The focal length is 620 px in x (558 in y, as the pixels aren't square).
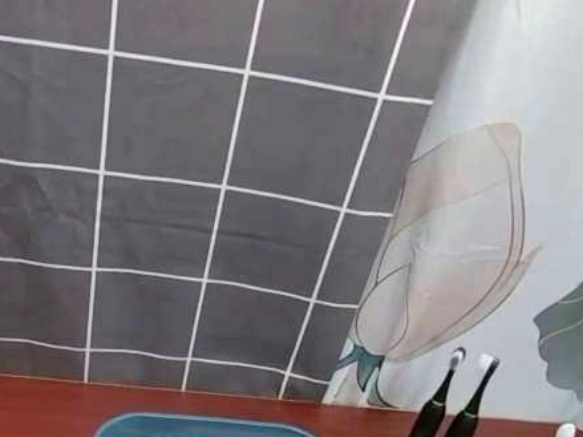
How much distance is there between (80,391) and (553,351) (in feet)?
1.894

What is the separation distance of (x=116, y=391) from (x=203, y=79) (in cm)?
43.1

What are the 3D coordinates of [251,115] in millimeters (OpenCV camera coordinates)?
(-41, -109, 620)

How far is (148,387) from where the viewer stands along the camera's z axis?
0.752m

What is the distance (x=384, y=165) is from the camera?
64.8 cm

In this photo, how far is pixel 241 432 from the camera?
0.626 m

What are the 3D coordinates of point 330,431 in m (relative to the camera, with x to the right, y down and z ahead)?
(0.050, 0.292, 0.755)

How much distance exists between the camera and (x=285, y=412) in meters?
0.777

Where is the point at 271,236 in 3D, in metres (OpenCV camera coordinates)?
(-0.022, 0.021, 0.671)

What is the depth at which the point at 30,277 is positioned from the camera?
2.172 ft

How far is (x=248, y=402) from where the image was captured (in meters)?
0.776

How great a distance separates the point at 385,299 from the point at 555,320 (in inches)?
7.75

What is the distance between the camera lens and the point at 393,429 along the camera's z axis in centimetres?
77.1

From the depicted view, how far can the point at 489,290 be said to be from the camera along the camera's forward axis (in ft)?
2.381

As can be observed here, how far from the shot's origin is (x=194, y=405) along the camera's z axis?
77.3cm
